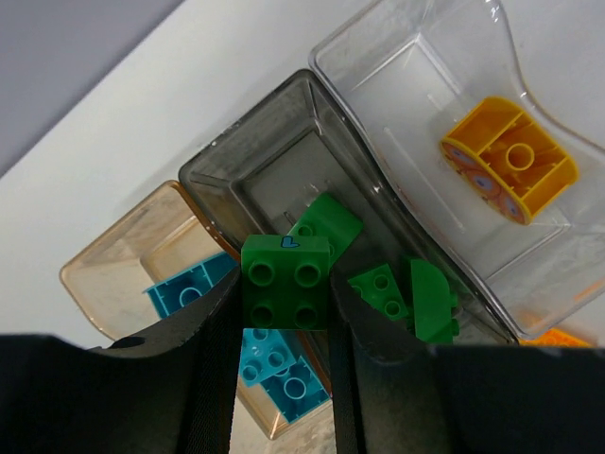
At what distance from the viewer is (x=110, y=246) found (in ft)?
0.619

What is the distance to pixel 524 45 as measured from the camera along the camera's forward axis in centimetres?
21.4

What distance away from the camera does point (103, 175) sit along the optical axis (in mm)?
252

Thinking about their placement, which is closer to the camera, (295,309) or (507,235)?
(295,309)

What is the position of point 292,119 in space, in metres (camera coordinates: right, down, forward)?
(-0.005, -0.062, 0.209)

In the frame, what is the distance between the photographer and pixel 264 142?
0.211m

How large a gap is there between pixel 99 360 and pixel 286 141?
0.659ft

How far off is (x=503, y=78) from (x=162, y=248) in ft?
0.780

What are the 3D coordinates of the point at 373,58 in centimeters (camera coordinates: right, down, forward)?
(4.3, -10.2, 21.8)

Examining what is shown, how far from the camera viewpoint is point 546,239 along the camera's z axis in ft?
0.712

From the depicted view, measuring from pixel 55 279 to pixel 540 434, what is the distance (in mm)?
302

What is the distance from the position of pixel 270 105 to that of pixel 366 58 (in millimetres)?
75

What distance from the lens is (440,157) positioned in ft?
0.729

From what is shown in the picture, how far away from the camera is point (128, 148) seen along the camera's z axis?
248 mm

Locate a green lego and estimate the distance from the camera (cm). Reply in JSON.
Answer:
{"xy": [285, 280], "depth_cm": 13.1}

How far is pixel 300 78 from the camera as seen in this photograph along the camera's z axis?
0.167m

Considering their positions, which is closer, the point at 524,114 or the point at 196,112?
the point at 524,114

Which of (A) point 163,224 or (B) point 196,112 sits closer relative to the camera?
(A) point 163,224
